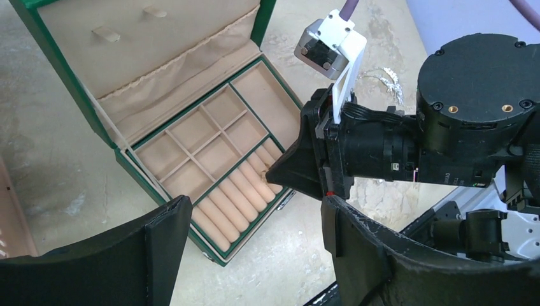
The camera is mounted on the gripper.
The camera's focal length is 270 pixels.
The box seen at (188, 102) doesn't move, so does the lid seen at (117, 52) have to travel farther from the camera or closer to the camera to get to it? Farther
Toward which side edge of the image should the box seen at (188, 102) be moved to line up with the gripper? Right
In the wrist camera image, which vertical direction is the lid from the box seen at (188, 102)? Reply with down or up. Up
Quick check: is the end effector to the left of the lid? No
